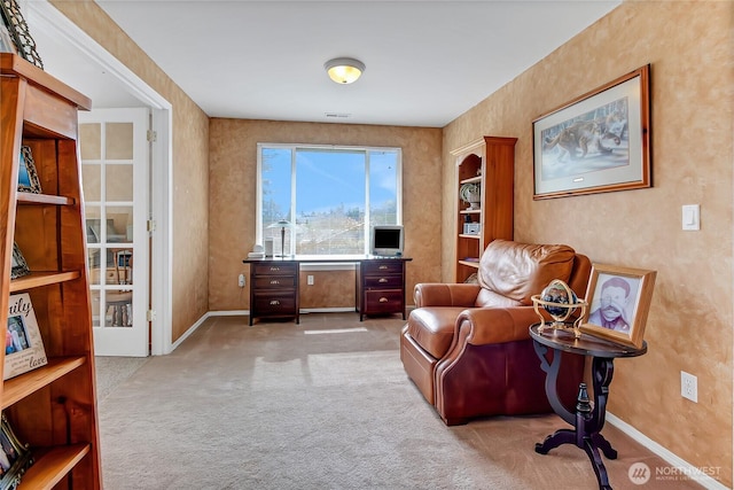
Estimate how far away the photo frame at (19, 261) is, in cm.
113.6
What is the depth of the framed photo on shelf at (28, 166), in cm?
115.1
